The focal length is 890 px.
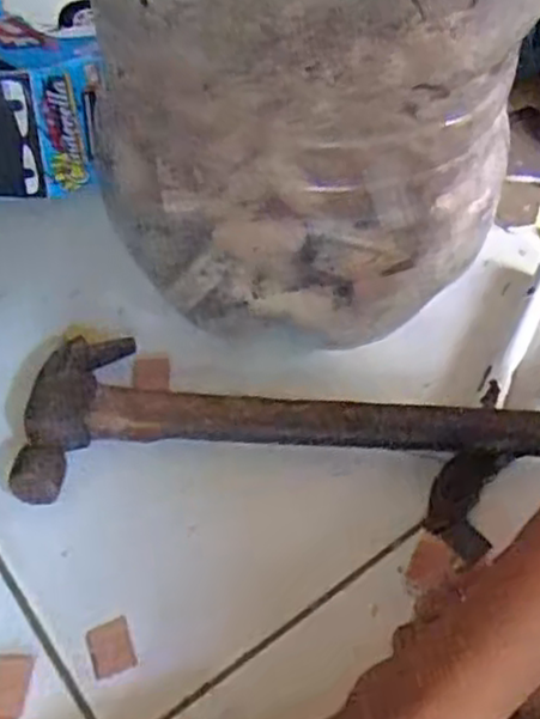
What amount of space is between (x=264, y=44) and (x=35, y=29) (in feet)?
0.91

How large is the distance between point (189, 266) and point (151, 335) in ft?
0.30

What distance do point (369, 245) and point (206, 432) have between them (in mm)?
136

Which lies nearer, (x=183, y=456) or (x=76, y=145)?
(x=183, y=456)

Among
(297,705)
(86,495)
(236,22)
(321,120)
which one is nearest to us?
(236,22)

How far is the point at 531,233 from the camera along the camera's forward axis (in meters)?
0.81

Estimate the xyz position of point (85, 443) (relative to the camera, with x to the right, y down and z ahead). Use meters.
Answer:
(-0.097, 0.043, 0.492)

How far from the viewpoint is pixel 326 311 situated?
47.6 centimetres

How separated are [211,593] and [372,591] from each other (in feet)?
0.26

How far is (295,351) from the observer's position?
21.67 inches

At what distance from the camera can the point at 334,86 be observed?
14.53 inches

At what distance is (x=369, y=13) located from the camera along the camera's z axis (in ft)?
1.12

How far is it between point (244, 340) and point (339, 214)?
0.393 feet

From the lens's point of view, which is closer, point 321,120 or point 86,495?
point 321,120

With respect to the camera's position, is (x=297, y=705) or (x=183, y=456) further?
(x=183, y=456)

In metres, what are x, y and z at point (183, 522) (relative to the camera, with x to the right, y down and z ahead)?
(-0.043, 0.083, 0.479)

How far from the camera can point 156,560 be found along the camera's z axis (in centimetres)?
46.9

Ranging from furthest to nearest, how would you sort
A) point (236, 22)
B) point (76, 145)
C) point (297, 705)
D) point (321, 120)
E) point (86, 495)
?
1. point (76, 145)
2. point (86, 495)
3. point (297, 705)
4. point (321, 120)
5. point (236, 22)

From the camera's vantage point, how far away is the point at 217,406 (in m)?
0.50

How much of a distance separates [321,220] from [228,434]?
0.13m

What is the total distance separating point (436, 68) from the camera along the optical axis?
0.37 metres

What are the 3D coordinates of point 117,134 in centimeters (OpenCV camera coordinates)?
(-8.2, -12.2, 48.3)

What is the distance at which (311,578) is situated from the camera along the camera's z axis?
46.1 cm
